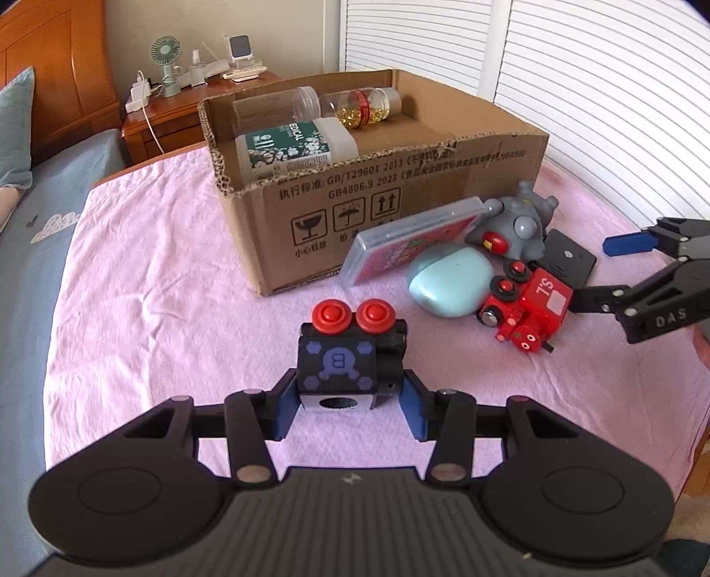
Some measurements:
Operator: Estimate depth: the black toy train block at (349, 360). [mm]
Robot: 133 mm
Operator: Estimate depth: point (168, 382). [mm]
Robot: 162 mm
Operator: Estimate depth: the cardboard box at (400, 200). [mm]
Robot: 194 mm
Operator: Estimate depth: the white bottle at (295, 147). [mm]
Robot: 210 mm
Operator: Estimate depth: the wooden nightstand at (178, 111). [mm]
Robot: 663 mm
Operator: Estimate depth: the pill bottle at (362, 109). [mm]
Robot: 316 mm
